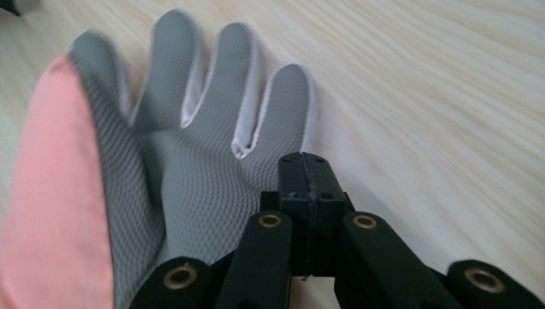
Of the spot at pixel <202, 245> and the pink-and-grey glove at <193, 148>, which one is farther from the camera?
the pink-and-grey glove at <193, 148>
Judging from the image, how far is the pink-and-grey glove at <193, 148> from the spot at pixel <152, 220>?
around 3.2 cm
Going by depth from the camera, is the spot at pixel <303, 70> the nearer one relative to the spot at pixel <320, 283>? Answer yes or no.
no
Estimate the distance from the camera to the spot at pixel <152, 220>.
around 10.7 cm
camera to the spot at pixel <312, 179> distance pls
around 8.7 cm
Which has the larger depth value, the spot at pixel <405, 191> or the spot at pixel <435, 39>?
the spot at pixel <435, 39>
